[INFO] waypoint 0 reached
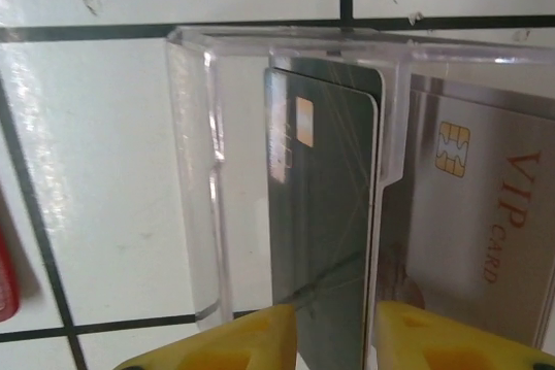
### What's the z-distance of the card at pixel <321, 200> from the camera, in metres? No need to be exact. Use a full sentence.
The card at pixel <321, 200> has a depth from the camera of 0.10 metres.

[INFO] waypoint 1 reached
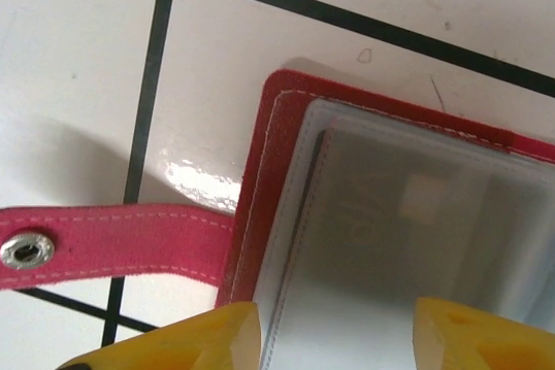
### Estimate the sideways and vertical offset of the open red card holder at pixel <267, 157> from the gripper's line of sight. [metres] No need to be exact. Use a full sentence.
To aim the arm at the open red card holder at pixel <267, 157>, jog it 0.02 metres left and 0.03 metres up.

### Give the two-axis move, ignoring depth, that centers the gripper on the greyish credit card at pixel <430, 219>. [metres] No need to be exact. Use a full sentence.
To center the greyish credit card at pixel <430, 219> on the tool axis, the gripper moves 0.02 metres right and 0.02 metres up.

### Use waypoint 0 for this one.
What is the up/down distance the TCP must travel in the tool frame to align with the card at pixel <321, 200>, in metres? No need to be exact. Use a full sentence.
On the wrist cam picture, the card at pixel <321, 200> is away from where the fingers aim, vertically, by 0.02 metres up.

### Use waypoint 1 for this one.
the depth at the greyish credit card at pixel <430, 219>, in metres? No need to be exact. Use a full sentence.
The greyish credit card at pixel <430, 219> appears at a camera distance of 0.10 metres.

